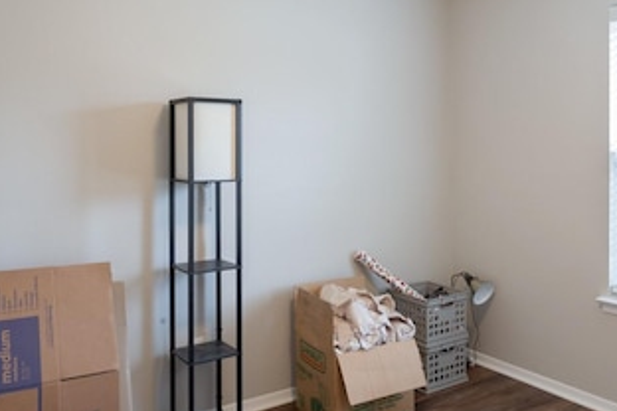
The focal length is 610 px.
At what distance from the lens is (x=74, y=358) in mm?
2683

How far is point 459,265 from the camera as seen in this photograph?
4.07 metres

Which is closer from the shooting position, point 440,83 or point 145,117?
point 145,117

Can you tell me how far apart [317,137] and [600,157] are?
1.57 metres

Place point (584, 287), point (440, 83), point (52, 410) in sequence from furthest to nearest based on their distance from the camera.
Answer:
point (440, 83)
point (584, 287)
point (52, 410)

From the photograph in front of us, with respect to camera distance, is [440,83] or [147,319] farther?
[440,83]

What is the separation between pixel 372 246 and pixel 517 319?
0.98 metres

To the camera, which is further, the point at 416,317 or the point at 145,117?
the point at 416,317

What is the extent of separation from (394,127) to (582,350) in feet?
5.58

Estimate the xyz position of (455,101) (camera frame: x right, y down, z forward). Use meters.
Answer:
(1.01, -0.71, 3.99)

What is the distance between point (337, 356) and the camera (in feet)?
9.92

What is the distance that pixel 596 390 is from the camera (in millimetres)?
3184

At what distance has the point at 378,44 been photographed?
12.0 feet

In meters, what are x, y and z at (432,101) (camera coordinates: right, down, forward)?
(0.84, -0.70, 3.95)

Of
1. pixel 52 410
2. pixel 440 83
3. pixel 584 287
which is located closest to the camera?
pixel 52 410

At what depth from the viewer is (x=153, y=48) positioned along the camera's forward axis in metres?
2.99

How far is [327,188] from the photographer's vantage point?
357cm

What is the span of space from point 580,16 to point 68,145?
2.66 meters

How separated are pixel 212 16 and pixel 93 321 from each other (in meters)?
1.55

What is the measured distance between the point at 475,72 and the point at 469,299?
57.9 inches

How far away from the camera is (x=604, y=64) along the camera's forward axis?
2977 mm

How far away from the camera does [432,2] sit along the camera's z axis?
386cm

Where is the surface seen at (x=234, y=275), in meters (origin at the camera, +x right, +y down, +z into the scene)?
(-0.37, 0.35, 3.27)
